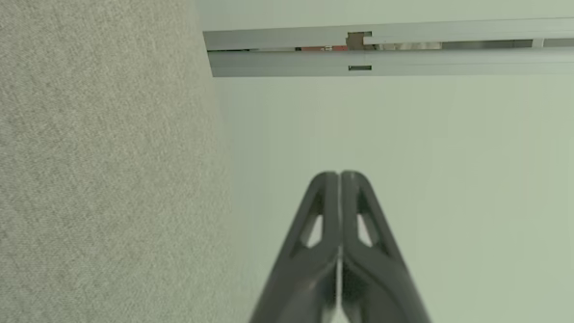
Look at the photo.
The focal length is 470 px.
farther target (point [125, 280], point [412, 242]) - point [412, 242]
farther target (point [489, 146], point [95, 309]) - point [489, 146]
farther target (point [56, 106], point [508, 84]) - point [508, 84]
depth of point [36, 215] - 201 mm
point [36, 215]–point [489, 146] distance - 682 mm
